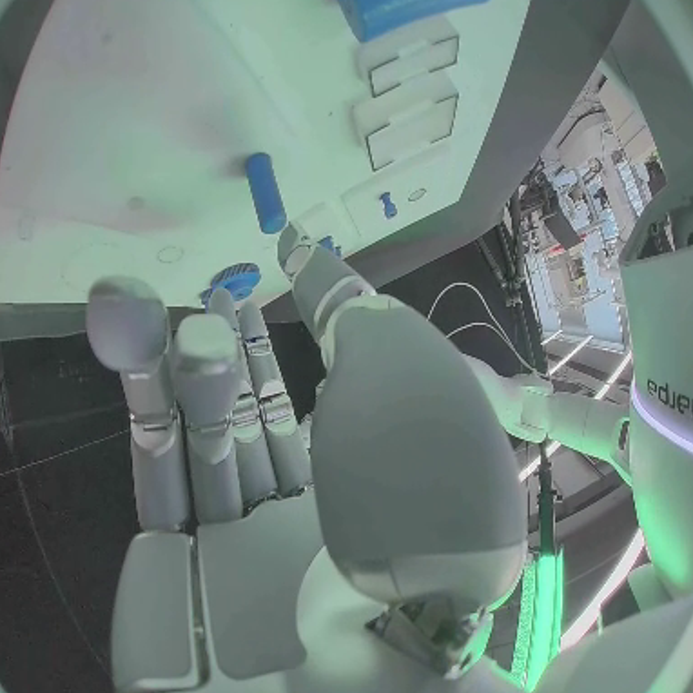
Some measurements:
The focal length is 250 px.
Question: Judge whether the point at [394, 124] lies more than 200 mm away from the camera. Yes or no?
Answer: no

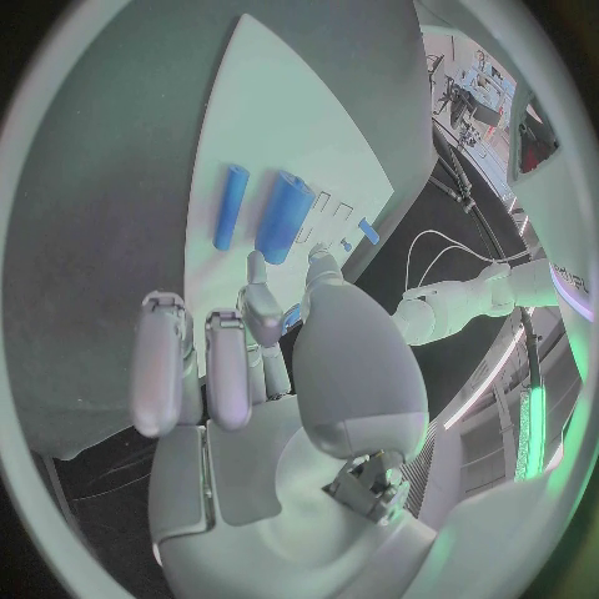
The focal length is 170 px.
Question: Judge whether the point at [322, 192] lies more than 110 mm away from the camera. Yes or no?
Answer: yes

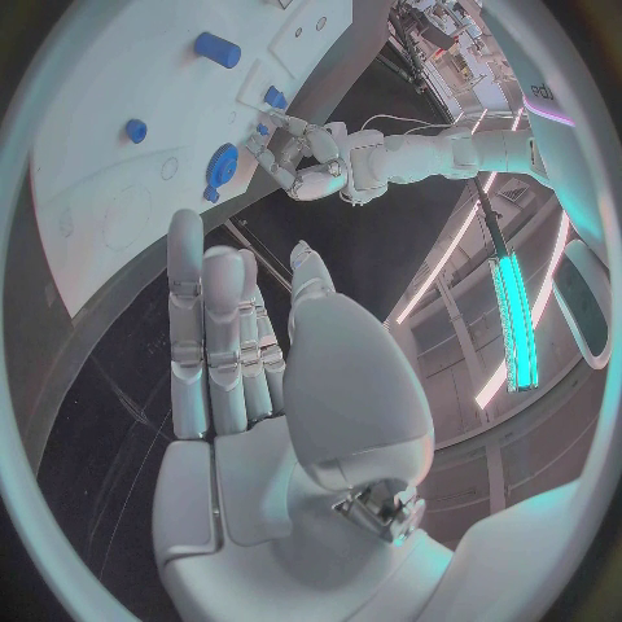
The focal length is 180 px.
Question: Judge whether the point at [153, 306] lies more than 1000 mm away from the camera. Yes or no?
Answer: no

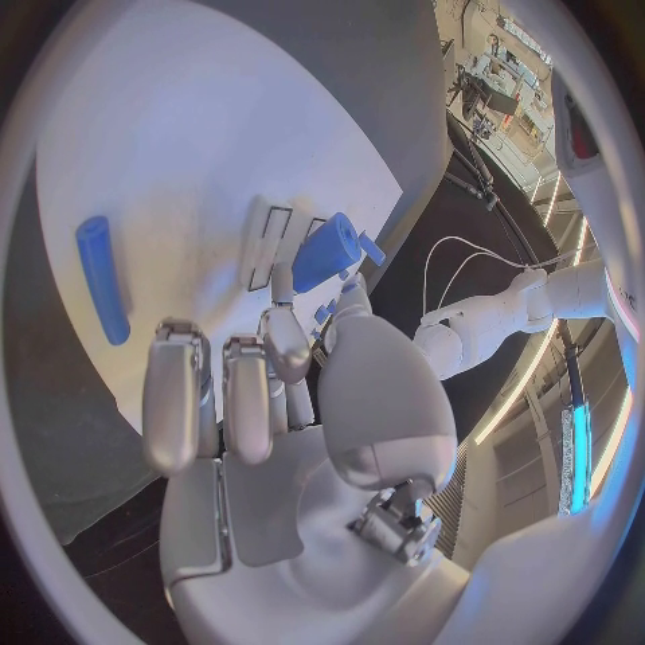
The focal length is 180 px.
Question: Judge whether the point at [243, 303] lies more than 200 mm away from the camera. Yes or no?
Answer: no

